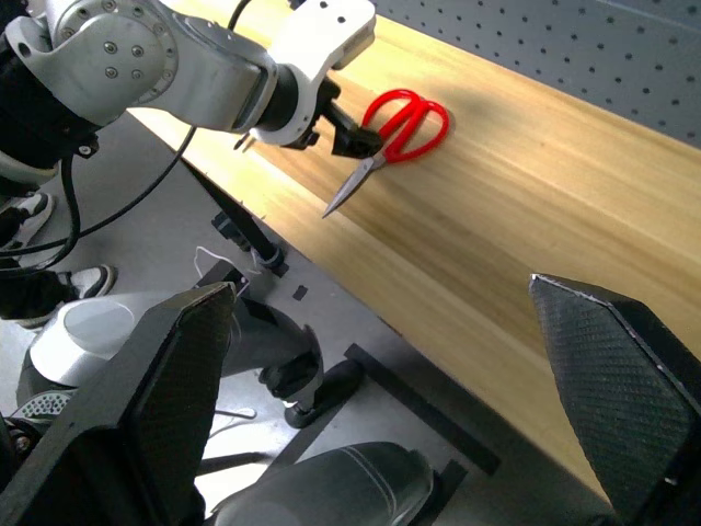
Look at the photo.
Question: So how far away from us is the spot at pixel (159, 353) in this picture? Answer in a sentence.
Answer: Along the camera's viewing axis, the spot at pixel (159, 353) is 67 millimetres out.

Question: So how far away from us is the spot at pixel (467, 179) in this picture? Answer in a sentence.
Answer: Along the camera's viewing axis, the spot at pixel (467, 179) is 410 millimetres out.

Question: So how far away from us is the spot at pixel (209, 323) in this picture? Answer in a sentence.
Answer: Along the camera's viewing axis, the spot at pixel (209, 323) is 85 millimetres out.

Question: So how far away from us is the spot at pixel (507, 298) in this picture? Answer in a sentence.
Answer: Along the camera's viewing axis, the spot at pixel (507, 298) is 352 millimetres out.

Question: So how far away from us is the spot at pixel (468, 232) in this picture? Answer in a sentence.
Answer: Along the camera's viewing axis, the spot at pixel (468, 232) is 385 millimetres out.

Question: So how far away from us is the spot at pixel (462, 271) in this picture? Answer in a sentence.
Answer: Along the camera's viewing axis, the spot at pixel (462, 271) is 370 millimetres out.

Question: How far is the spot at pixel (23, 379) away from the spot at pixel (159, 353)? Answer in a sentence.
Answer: Between the spot at pixel (23, 379) and the spot at pixel (159, 353), the distance is 424 millimetres.

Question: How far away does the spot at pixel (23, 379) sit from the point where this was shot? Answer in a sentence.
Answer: The spot at pixel (23, 379) has a depth from the camera of 387 millimetres.

